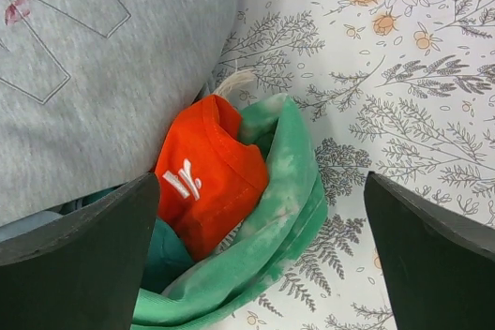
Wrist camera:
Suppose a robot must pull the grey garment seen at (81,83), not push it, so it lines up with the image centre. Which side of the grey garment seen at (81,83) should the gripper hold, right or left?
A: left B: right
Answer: B: right
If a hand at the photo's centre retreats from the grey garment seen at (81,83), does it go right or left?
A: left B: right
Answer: B: right
